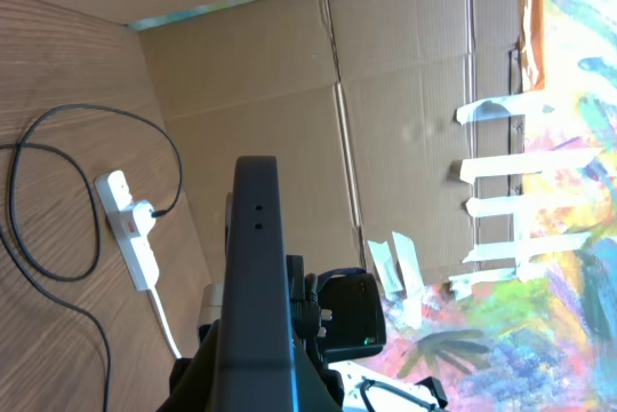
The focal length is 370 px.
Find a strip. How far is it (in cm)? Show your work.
Position in the image: (535, 161)
Edges: (461, 172), (599, 153)
Size in pixels = √((599 - 461)² + (172 - 153)²) = 139 px
Physical size ≈ 32.9 cm
Distance from the camera = focal length · physical size / size in pixels = 370 · 32.9 / 139 = 87.6 cm
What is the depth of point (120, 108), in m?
0.703
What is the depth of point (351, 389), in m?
0.347
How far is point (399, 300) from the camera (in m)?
1.065
